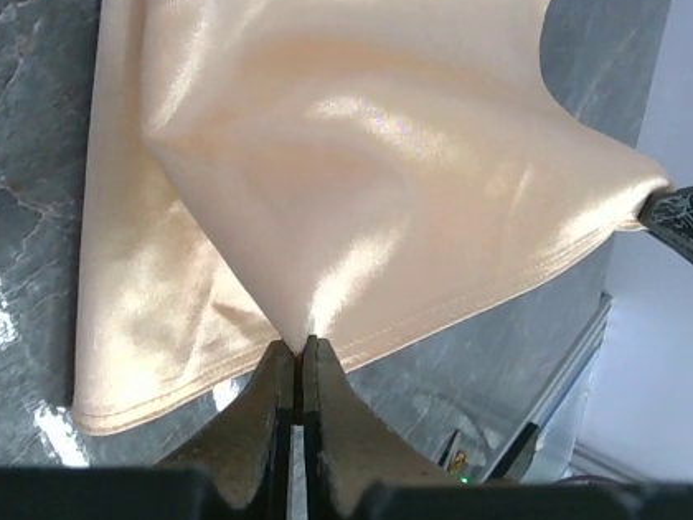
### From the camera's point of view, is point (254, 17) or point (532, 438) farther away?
Point (532, 438).

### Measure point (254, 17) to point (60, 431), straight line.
Approximately 131 millimeters.

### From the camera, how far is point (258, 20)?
Approximately 184 millimeters.

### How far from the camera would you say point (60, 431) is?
Approximately 179 millimeters.

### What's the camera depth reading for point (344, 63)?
Approximately 211 millimeters.

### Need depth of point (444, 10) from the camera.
Approximately 259 millimeters.

